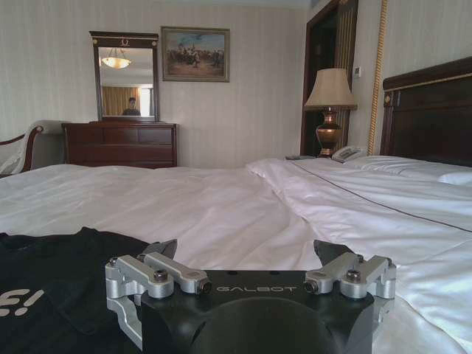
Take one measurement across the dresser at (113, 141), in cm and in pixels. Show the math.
Physical size ≈ 114.9 cm
Edge pixels: (65, 140), (176, 144)
Size in pixels = √((176 - 65)² + (144 - 140)²) = 111 px
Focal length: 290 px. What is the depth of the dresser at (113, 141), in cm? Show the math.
Distance = focal length · physical size / size in pixels = 290 · 114.9 / 111 = 300.2 cm
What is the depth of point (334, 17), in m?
3.027
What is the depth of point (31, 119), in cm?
333.9
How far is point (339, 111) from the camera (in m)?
2.596
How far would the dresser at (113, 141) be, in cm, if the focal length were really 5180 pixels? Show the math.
Distance = focal length · physical size / size in pixels = 5180 · 114.9 / 111 = 5362.0 cm
